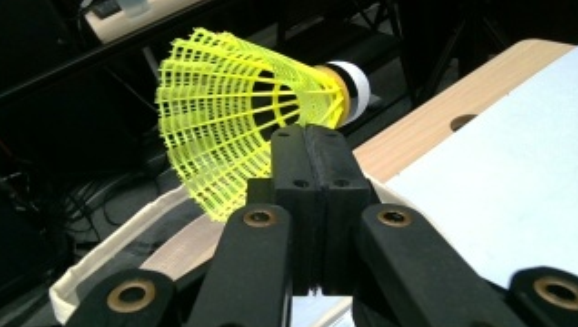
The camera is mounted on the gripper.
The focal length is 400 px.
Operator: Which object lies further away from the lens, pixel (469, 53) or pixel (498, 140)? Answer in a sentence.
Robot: The more distant is pixel (469, 53).
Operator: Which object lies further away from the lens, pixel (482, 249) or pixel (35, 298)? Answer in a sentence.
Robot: The more distant is pixel (35, 298).
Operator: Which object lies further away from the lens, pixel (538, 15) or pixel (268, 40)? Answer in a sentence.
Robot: The more distant is pixel (268, 40).
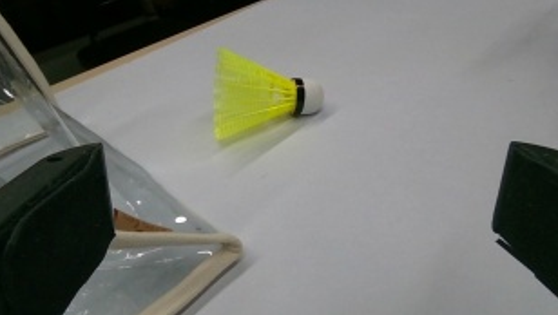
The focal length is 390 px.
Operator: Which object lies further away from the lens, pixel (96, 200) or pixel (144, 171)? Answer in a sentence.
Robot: The more distant is pixel (144, 171).
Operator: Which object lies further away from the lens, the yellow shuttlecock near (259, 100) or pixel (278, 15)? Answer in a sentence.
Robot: The more distant is pixel (278, 15).
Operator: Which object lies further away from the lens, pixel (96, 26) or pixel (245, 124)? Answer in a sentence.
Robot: The more distant is pixel (96, 26).
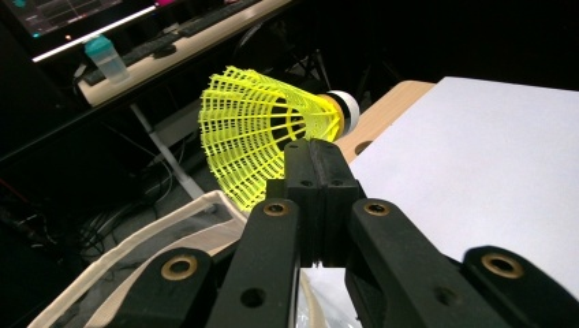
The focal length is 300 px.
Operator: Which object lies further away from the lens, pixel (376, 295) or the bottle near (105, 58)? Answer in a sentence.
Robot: The more distant is the bottle near (105, 58).
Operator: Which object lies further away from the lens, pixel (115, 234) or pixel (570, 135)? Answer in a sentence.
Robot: The more distant is pixel (115, 234).
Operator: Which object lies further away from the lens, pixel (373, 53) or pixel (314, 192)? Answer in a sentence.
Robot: The more distant is pixel (373, 53).
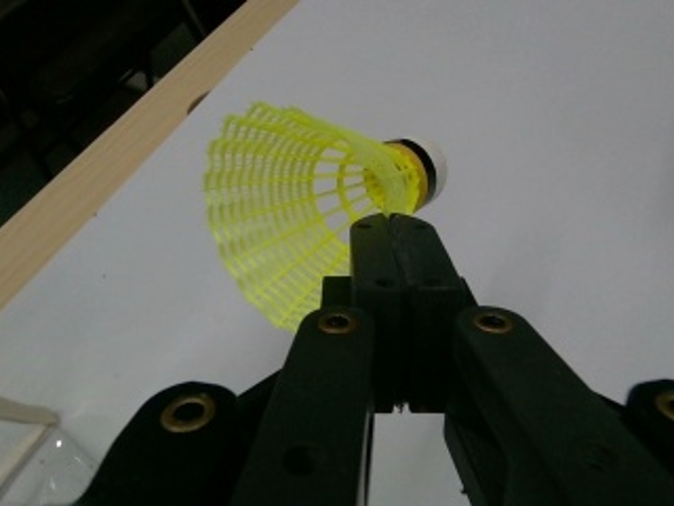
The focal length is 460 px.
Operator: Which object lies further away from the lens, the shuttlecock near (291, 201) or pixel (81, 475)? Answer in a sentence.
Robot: The more distant is pixel (81, 475).
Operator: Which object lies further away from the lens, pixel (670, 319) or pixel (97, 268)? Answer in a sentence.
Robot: The more distant is pixel (97, 268).
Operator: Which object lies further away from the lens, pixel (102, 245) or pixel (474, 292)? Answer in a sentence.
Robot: The more distant is pixel (102, 245).
